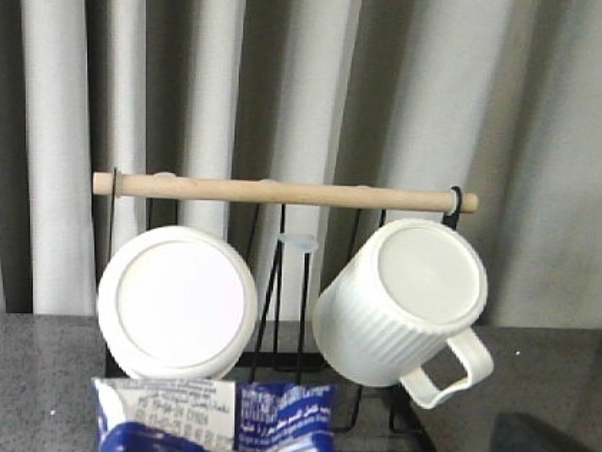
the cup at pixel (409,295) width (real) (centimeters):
9.8
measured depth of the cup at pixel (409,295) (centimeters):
39.3
